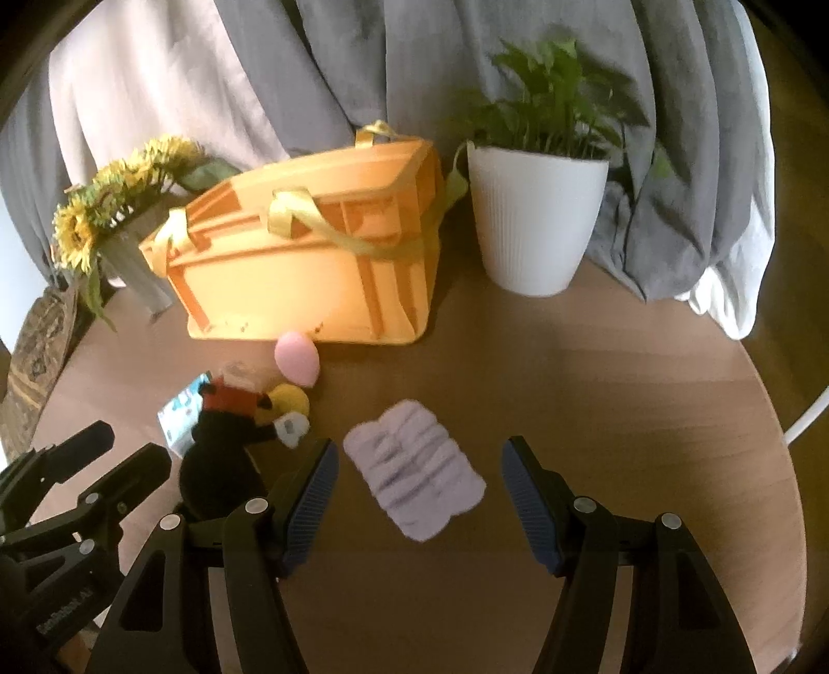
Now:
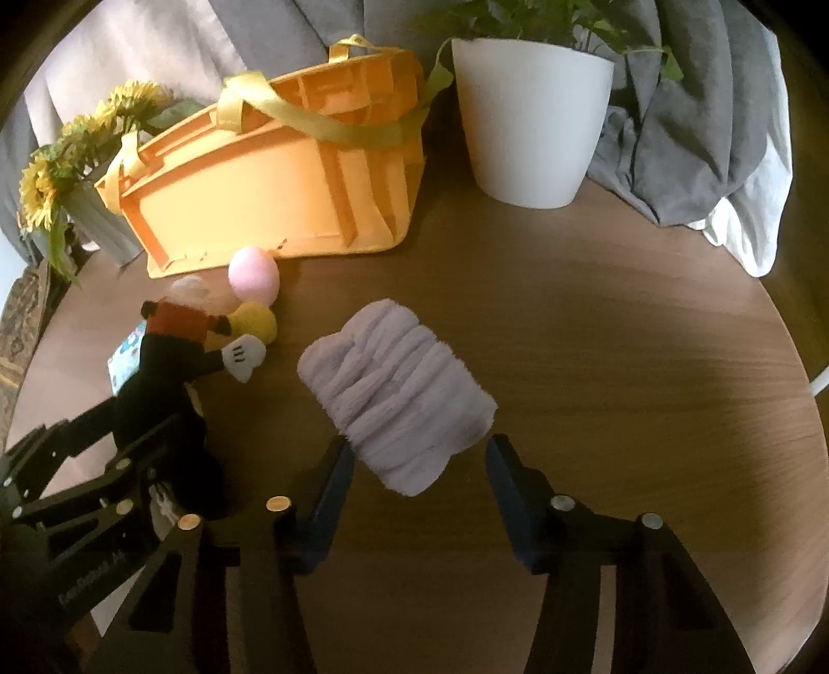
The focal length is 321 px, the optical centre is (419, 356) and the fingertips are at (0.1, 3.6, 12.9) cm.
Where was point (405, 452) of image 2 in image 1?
[420, 513]
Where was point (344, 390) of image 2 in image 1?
[379, 465]
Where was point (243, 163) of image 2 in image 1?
[288, 259]
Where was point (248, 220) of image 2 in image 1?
[288, 305]
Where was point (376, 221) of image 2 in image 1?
[401, 318]
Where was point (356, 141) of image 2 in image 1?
[387, 256]
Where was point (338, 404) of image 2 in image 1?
[373, 474]
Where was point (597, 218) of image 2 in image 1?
[590, 299]
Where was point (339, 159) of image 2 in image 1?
[372, 267]
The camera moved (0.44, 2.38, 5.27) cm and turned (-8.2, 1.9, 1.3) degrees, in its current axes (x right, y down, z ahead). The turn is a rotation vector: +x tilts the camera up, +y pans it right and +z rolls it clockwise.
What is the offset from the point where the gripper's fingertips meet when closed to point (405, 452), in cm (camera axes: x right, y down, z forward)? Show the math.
In image 1: (420, 513)
Lens distortion: too large to triangulate
Estimated depth ≈ 11.1 cm
Right of the camera = (x - centre x) * depth / focal length = (405 - 419) * 11.1 / 321 = -0.5 cm
Down from the camera = (y - centre y) * depth / focal length = (452 - 356) * 11.1 / 321 = 3.3 cm
Offset = (right, down, depth) - fingertips = (-0.5, 3.3, 11.1) - (0.1, 3.6, 12.9) = (-0.6, -0.3, -1.8) cm
Between the fingers? yes
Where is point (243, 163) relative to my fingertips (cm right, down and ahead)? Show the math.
In image 1: (288, 259)
Lens distortion: too large to triangulate
Estimated depth ≈ 16.2 cm
Right of the camera ≈ -11.8 cm
Down from the camera ≈ -13.0 cm
Offset = (right, down, depth) - fingertips = (-11.8, -13.0, 16.2) - (0.1, 3.6, 12.9) = (-11.9, -16.6, 3.3) cm
Between the fingers? no
